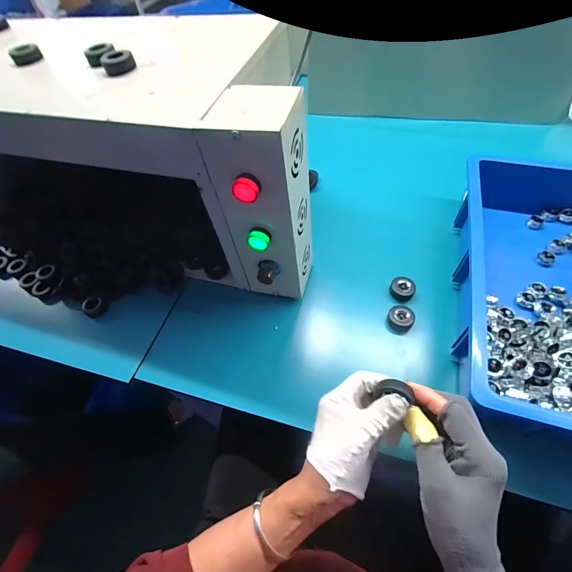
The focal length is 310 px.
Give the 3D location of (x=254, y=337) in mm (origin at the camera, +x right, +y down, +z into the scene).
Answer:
(-53, 88, 530)

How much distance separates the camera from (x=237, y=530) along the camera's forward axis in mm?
326

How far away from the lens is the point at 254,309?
0.54 m

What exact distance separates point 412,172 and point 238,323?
0.54 metres

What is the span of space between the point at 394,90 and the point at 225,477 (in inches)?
32.27

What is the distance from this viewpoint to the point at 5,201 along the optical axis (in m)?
0.62

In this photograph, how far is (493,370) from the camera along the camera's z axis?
0.36 meters

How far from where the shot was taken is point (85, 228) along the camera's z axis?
0.57m

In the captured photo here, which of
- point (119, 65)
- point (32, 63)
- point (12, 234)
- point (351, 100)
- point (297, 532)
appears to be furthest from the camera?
point (351, 100)

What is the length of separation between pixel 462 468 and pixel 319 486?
128mm

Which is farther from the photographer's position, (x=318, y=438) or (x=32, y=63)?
(x=32, y=63)

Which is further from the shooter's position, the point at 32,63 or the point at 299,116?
the point at 32,63

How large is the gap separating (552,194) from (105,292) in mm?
792

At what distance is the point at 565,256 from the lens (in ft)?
1.67

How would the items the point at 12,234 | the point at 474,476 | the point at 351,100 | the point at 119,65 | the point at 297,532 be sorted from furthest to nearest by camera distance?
the point at 351,100, the point at 12,234, the point at 119,65, the point at 297,532, the point at 474,476

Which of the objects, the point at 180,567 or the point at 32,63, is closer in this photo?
the point at 180,567

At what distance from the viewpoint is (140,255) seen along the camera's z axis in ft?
1.73

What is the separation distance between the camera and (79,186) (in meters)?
0.56

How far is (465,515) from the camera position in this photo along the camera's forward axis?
25.6 cm

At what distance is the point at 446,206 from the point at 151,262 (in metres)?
0.64

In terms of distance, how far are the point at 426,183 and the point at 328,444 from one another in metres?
0.64

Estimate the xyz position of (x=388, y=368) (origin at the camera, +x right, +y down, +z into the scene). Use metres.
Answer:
(0.142, 0.115, 0.435)

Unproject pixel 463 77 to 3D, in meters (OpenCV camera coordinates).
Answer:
(0.367, -0.432, 0.650)
